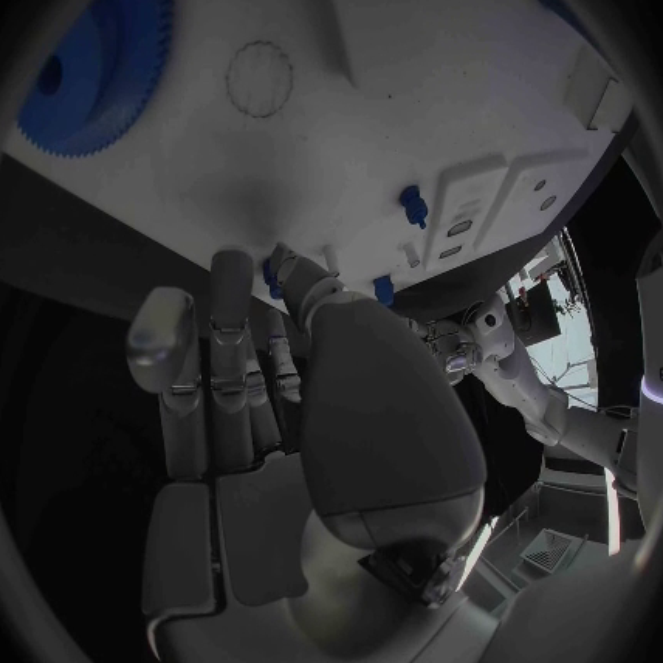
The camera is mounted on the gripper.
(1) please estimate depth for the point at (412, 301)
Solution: about 354mm
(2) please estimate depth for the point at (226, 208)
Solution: about 92mm
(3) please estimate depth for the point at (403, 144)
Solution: about 86mm
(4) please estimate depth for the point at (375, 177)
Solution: about 102mm
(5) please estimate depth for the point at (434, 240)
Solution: about 162mm
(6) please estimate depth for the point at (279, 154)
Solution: about 77mm
